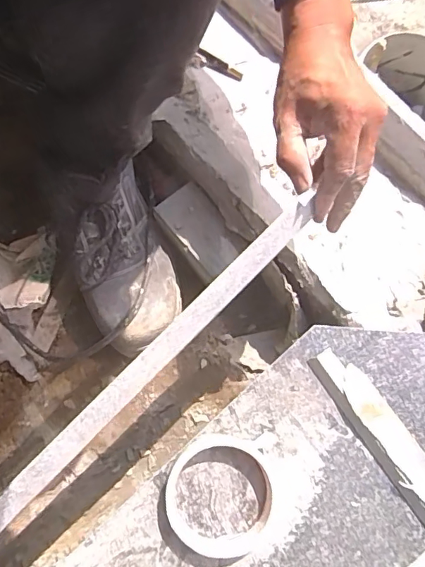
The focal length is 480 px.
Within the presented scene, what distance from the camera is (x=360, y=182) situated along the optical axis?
0.362 metres

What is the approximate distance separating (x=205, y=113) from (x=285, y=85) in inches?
6.51

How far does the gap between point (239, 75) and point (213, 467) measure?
39.6 centimetres

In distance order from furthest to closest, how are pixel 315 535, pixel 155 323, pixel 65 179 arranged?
pixel 155 323
pixel 65 179
pixel 315 535

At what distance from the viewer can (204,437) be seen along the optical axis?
1.303 ft

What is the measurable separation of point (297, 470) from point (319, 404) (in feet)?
0.188

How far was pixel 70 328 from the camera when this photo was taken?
0.563m

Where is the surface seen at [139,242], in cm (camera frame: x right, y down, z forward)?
(-8.1, -4.5, 52.1)

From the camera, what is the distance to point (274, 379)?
0.416 meters

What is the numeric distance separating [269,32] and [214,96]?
0.093 m

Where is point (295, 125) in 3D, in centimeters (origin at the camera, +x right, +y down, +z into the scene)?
(6.0, -11.5, 34.9)

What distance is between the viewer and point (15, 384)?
53.9 cm

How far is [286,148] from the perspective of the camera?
13.76 inches

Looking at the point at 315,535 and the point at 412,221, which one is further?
the point at 412,221

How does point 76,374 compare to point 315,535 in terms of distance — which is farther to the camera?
point 76,374

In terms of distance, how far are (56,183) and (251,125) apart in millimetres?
214

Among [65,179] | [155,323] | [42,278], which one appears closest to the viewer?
[65,179]

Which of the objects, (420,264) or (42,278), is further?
(42,278)

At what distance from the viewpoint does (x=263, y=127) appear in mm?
513

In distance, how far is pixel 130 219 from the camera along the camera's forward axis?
0.511 metres

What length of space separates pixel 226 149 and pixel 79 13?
0.276 metres

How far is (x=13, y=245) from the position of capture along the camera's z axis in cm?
57.9

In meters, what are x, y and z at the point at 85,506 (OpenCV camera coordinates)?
(-0.133, 0.234, 0.493)
